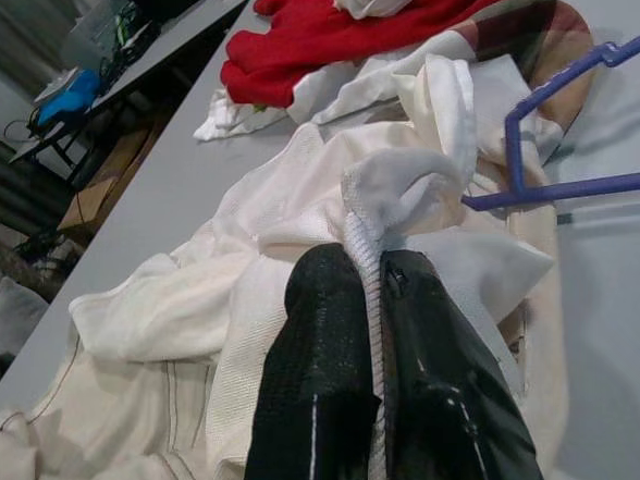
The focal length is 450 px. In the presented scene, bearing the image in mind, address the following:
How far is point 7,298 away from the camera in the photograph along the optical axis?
1.09 meters

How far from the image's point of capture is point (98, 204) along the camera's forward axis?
4.191 feet

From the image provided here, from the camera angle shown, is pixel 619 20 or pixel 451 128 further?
pixel 619 20

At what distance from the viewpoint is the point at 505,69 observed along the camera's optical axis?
260 mm

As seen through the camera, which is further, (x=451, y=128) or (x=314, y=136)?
(x=314, y=136)

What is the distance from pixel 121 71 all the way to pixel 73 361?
1219 mm

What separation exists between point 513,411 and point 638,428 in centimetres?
13.4

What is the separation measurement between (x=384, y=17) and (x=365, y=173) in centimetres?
34.4

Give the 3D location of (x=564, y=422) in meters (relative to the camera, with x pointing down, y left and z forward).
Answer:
(0.071, -0.095, 0.169)

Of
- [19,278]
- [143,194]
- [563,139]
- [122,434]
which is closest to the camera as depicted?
[563,139]

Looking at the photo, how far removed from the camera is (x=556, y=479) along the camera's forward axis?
0.15m

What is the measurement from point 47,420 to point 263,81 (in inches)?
14.70

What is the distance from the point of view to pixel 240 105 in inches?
20.79

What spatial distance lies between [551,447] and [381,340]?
0.13 m

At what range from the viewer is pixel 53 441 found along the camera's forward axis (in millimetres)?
339

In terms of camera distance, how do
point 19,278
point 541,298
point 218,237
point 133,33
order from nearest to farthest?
point 541,298 → point 218,237 → point 19,278 → point 133,33

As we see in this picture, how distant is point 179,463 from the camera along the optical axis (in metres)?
0.25

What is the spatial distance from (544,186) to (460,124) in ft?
0.20

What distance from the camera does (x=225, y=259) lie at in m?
0.34

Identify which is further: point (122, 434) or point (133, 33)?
point (133, 33)

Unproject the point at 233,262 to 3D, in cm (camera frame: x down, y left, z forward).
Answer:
(1.7, 6.4, 33.0)

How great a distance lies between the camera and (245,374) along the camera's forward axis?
0.12 m

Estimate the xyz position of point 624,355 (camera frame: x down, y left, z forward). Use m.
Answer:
(0.045, -0.119, 0.169)
